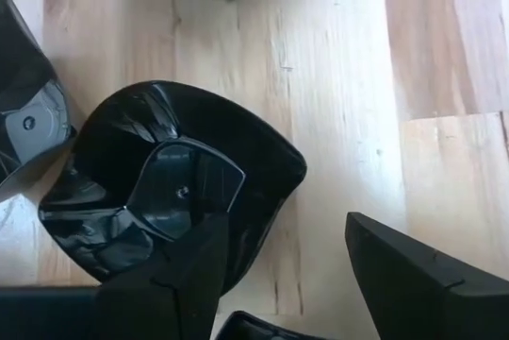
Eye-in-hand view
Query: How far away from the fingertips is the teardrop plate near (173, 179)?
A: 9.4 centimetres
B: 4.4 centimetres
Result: B: 4.4 centimetres
